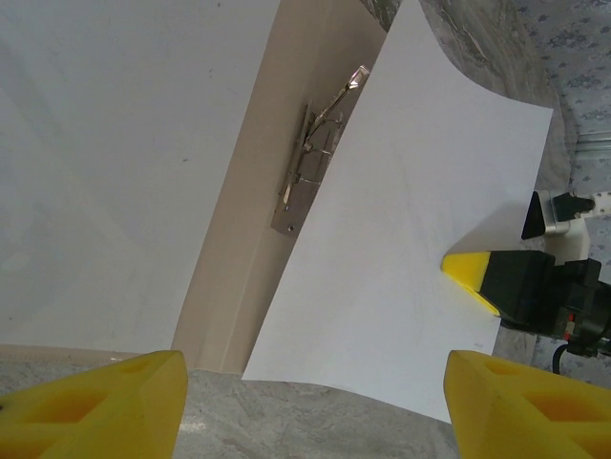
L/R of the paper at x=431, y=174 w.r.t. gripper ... right
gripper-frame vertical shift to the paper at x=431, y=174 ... 0.023 m down
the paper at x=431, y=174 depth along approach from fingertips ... 0.239 m
